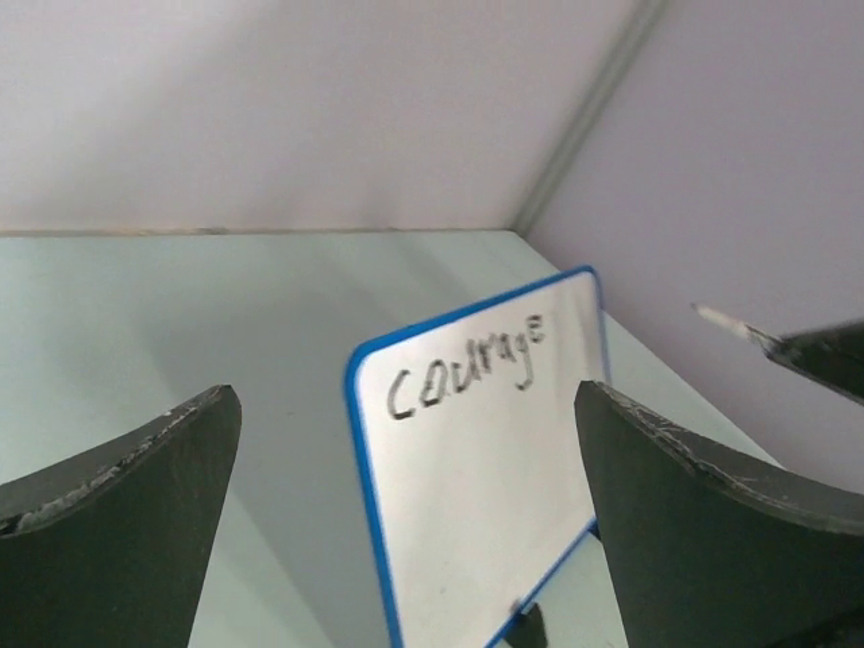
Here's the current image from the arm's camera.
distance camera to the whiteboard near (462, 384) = 340 mm
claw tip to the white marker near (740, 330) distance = 314 mm
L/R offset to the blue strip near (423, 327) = 7 mm to the right
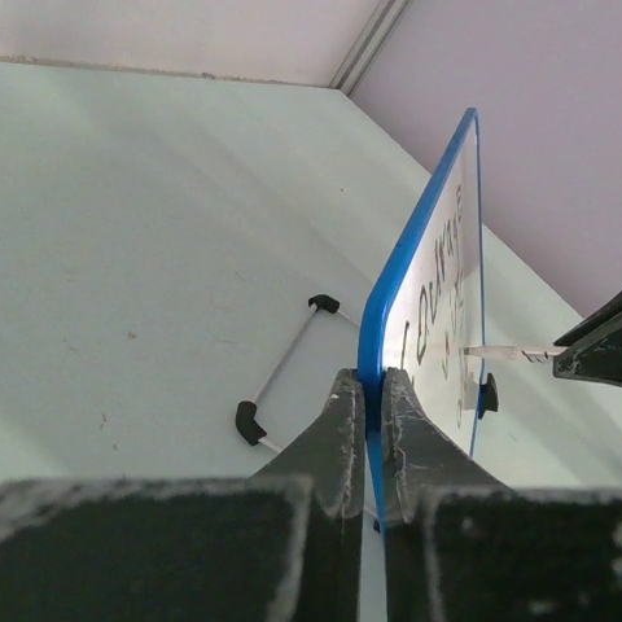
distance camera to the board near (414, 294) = 181 mm
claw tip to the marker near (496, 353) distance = 198 mm
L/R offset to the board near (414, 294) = 11 mm to the right
